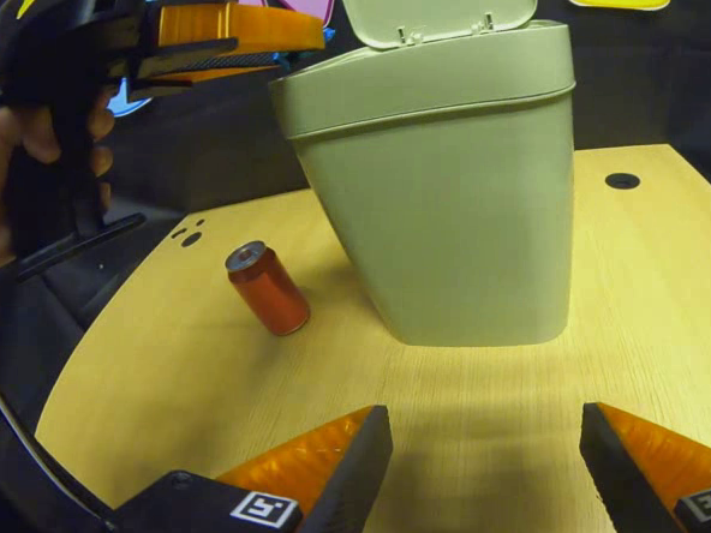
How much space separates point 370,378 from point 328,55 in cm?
49.6

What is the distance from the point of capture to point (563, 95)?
175 mm

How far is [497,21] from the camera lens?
28.5 centimetres

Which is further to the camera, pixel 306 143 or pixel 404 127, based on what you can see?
pixel 306 143

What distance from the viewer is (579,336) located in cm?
30.2

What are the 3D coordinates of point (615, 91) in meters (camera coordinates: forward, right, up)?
(0.431, 0.370, 0.307)

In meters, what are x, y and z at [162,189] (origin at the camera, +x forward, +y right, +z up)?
(0.854, -0.492, 0.199)

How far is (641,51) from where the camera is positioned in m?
0.35

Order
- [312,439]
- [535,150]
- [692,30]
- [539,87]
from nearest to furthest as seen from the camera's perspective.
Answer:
[312,439]
[539,87]
[535,150]
[692,30]

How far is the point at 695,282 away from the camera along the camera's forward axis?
0.28 meters

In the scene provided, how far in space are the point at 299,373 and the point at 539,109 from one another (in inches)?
14.12

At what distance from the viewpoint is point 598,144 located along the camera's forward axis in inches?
20.73

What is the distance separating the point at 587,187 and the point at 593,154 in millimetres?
127

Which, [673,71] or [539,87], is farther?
[673,71]

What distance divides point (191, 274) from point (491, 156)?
0.64 meters

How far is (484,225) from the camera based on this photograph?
24.4cm

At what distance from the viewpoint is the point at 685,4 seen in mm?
260
